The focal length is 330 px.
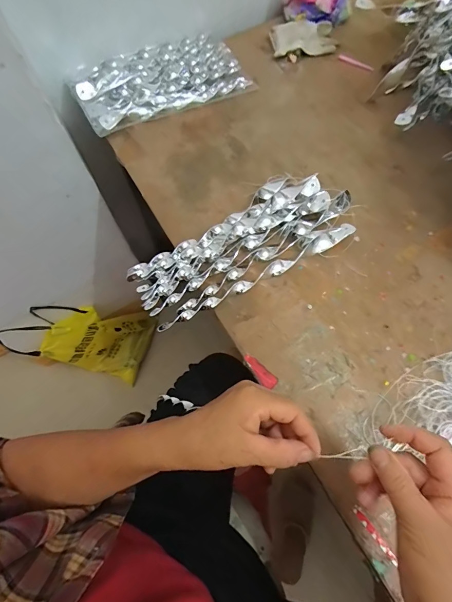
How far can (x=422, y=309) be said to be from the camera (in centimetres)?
42.1

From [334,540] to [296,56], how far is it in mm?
1123

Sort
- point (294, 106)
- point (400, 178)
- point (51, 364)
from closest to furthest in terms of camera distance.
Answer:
point (400, 178) → point (294, 106) → point (51, 364)

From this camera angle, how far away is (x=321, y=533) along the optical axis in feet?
2.849

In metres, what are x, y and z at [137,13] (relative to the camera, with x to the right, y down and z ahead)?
(-0.166, -0.540, 0.618)

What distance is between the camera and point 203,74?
612 mm

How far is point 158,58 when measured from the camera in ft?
2.032

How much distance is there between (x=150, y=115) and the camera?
58.1 cm

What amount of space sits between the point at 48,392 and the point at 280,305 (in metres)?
1.117

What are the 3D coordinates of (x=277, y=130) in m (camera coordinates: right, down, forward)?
(0.088, -0.293, 0.564)

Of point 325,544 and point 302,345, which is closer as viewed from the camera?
point 302,345

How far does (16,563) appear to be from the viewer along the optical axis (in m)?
0.222

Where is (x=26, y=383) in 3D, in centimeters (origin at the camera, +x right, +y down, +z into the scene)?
(-72.5, 29.9, 119.6)

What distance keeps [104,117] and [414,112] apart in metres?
0.504

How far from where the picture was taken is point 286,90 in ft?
2.014

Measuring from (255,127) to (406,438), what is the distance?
52.2cm

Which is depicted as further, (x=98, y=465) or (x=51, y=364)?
(x=51, y=364)

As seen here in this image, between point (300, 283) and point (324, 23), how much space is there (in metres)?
0.592

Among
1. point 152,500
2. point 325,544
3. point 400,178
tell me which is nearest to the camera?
point 152,500

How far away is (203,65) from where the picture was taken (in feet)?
2.031

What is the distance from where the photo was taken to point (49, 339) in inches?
35.39

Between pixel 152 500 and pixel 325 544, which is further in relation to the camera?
pixel 325 544

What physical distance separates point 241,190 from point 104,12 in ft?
1.337
